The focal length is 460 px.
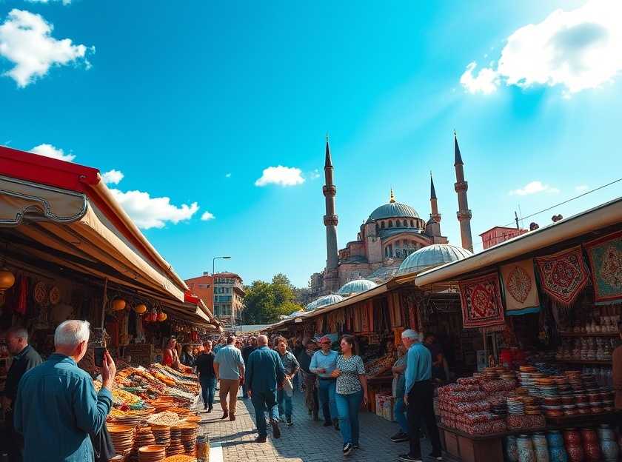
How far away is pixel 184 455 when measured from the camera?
4.23m

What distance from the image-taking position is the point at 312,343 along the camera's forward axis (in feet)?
31.3

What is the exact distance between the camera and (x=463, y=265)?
504 centimetres

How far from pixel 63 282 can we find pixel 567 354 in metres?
6.83

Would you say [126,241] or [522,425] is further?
[522,425]

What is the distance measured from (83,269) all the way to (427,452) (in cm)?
451

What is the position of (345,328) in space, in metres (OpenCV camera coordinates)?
(0.90, 2.56, 11.98)

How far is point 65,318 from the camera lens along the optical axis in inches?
243

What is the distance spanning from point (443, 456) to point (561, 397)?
56.3 inches

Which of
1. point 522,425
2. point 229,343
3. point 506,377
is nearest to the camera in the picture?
point 522,425

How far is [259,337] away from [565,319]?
437 centimetres

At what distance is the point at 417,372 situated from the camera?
5.02 meters

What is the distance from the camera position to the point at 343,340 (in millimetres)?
5652

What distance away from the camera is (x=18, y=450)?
127 inches

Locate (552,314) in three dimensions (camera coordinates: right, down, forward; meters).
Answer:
(3.63, 1.26, 6.87)

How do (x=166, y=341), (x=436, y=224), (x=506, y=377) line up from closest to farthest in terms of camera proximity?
(x=506, y=377), (x=166, y=341), (x=436, y=224)

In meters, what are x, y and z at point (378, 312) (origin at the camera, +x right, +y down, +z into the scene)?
(1.44, 1.74, 9.77)

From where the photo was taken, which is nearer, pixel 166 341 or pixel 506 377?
pixel 506 377

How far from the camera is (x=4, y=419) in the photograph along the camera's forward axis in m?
3.97

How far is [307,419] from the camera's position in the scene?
8211mm

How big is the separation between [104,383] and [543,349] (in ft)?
22.5

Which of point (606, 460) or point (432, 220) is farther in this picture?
point (432, 220)

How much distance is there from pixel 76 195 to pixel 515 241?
3.76m
